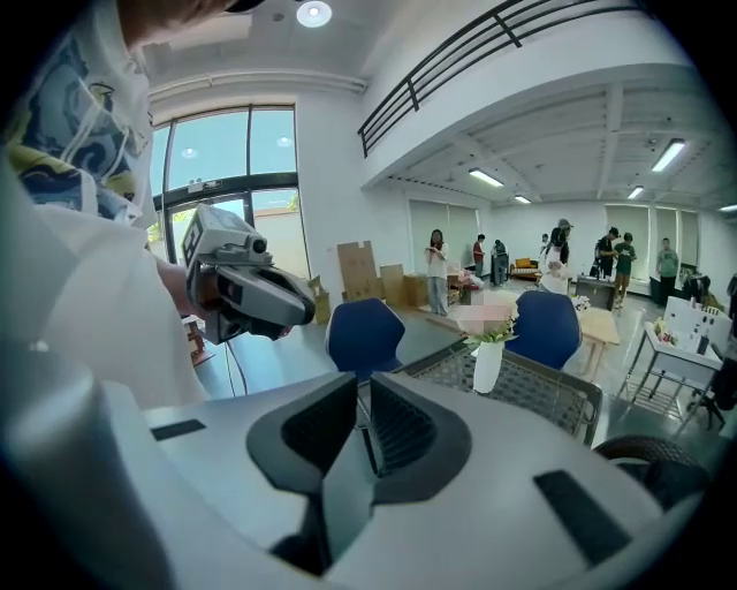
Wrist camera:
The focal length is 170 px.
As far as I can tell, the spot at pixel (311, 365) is 6 ft from the camera.
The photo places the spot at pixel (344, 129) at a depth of 9 ft.
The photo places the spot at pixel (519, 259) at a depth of 14 ft.
